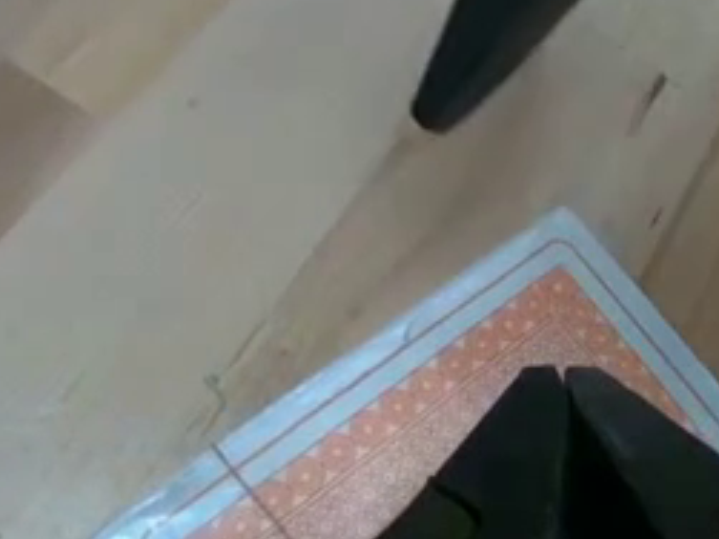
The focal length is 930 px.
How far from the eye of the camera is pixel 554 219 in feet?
0.579

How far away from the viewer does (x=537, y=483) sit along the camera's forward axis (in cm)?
7.5

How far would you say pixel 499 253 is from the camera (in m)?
0.170

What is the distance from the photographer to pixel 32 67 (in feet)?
0.584

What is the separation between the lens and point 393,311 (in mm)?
167

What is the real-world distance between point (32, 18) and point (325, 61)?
5.4cm

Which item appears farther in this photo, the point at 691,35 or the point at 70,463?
the point at 691,35

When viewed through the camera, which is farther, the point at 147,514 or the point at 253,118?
the point at 253,118

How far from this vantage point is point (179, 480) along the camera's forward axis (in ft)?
0.502

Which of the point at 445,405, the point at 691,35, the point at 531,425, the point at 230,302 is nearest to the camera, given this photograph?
the point at 531,425

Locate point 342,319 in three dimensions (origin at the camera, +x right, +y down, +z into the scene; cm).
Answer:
(-0.2, 0.9, 16.6)

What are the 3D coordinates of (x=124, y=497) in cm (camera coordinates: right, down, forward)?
(-3.6, 3.6, 15.2)

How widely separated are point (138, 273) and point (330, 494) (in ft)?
0.180

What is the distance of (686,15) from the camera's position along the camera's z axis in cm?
19.9

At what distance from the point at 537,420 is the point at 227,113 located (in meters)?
0.108

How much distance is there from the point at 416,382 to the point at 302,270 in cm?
3.5

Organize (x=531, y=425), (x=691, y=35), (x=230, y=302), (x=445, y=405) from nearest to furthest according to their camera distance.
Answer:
(x=531, y=425) → (x=445, y=405) → (x=230, y=302) → (x=691, y=35)

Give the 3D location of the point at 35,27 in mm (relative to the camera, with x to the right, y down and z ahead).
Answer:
(-59, -45, 181)

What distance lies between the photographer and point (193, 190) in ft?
0.565

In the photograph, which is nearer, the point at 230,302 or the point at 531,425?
the point at 531,425

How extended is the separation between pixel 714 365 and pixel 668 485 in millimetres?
105

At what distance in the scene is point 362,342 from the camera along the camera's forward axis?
0.165 metres

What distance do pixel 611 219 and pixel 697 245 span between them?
18mm
